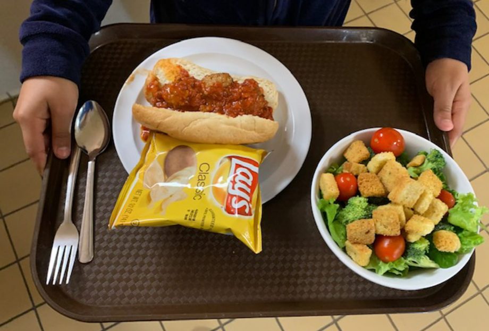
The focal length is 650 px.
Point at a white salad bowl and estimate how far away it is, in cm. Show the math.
Pixel: (411, 150)
Endpoints: (354, 132), (426, 287)
Apparent size = sqrt((426 - 354)^2 + (287 - 132)^2) = 171 px
Physical size ≈ 17.5 cm
Depth = focal length * physical size / apparent size = 650 * 17.5 / 171 = 66.5 cm
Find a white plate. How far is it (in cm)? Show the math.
Pixel: (232, 64)
Endpoints: (125, 83), (310, 125)
Apparent size = sqrt((310 - 125)^2 + (125 - 83)^2) = 190 px
Physical size ≈ 21.8 cm
Depth = focal length * physical size / apparent size = 650 * 21.8 / 190 = 74.6 cm
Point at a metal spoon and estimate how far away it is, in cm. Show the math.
Pixel: (90, 146)
Endpoints: (85, 262), (93, 101)
Apparent size = sqrt((93 - 85)^2 + (262 - 101)^2) = 161 px
Physical size ≈ 17.8 cm
Depth = focal length * physical size / apparent size = 650 * 17.8 / 161 = 71.9 cm
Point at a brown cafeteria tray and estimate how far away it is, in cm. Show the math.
Pixel: (289, 225)
Endpoints: (47, 298), (423, 91)
Apparent size = sqrt((423 - 47)^2 + (298 - 91)^2) = 429 px
Physical size ≈ 46.0 cm
Depth = focal length * physical size / apparent size = 650 * 46.0 / 429 = 69.7 cm
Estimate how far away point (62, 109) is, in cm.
71.8
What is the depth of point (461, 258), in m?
0.657
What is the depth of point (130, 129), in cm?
73.3
